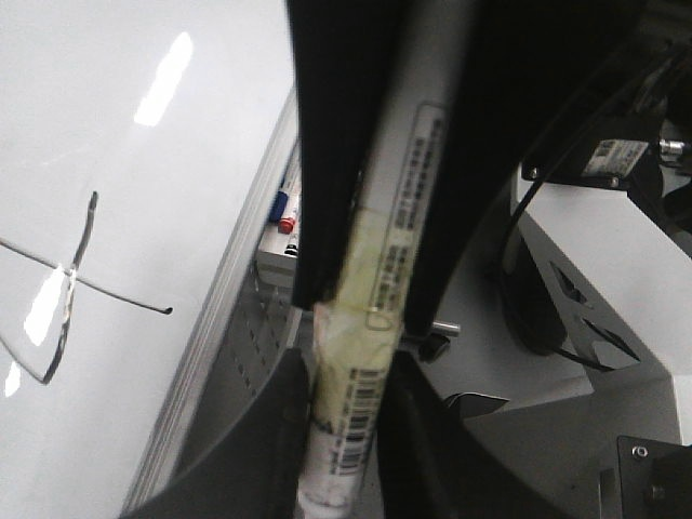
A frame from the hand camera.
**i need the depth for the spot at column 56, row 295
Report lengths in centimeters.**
26.0

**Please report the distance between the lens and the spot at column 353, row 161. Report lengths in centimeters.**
9.3

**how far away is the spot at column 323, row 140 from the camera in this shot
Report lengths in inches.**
3.6

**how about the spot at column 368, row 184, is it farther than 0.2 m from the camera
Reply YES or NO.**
NO

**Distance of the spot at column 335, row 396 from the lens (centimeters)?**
9.6

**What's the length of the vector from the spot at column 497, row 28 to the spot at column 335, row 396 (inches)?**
2.7

